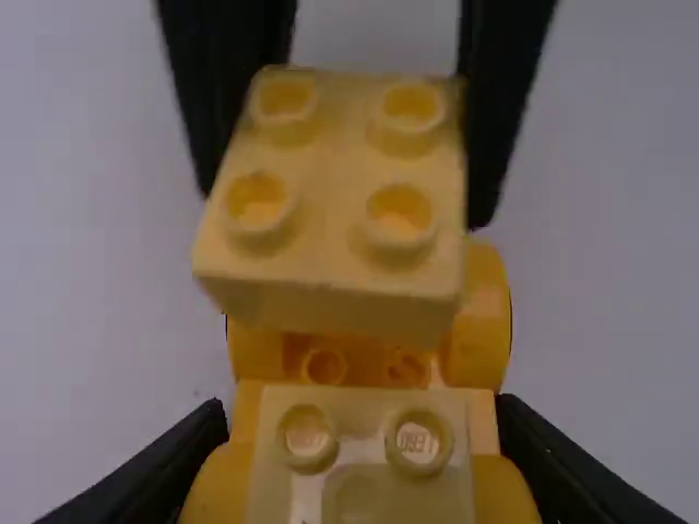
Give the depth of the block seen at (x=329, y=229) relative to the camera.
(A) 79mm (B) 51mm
(B)

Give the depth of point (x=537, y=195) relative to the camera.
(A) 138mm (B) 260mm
(A)

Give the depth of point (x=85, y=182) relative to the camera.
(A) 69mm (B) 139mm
(B)

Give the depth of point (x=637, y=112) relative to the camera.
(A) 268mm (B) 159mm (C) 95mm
(B)

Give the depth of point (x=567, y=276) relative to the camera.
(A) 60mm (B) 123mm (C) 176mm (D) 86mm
(B)

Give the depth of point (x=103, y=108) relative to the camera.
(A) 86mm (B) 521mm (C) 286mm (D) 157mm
(D)

